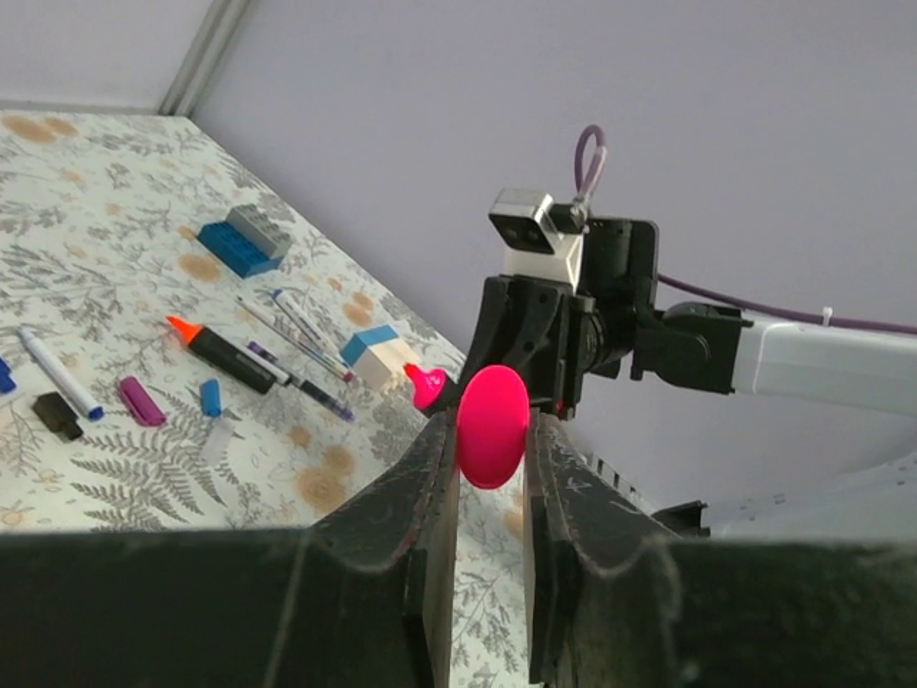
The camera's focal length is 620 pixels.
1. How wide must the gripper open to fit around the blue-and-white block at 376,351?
Roughly 6.8 cm
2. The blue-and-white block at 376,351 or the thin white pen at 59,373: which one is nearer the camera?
The thin white pen
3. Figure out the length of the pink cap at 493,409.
Roughly 2.6 cm
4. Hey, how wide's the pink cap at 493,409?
Roughly 1.5 cm
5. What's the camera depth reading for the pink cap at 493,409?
Roughly 13.0 cm
